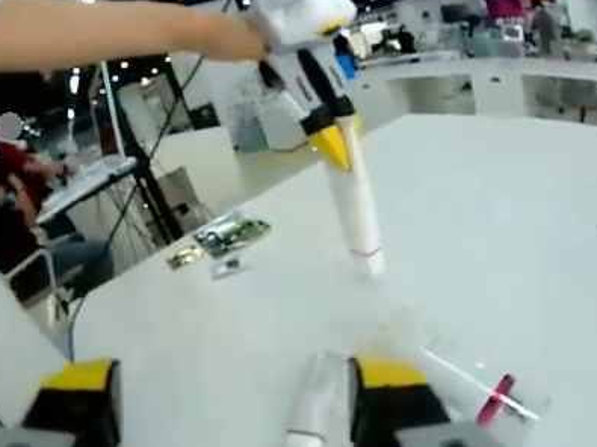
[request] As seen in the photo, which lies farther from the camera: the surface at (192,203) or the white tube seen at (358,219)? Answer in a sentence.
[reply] Out of the surface at (192,203) and the white tube seen at (358,219), the one further from the camera is the surface at (192,203).
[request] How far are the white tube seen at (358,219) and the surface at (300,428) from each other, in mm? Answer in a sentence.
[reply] The Euclidean distance from the white tube seen at (358,219) to the surface at (300,428) measures 214 millimeters.
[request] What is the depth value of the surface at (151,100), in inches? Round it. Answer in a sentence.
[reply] The camera sees the surface at (151,100) at a depth of 176 inches.
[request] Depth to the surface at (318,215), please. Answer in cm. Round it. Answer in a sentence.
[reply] Along the camera's viewing axis, the surface at (318,215) is 56 centimeters out.
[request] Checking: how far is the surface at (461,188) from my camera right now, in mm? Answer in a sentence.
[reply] Looking through the camera, the surface at (461,188) is about 503 millimeters away.
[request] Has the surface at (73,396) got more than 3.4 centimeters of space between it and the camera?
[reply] yes
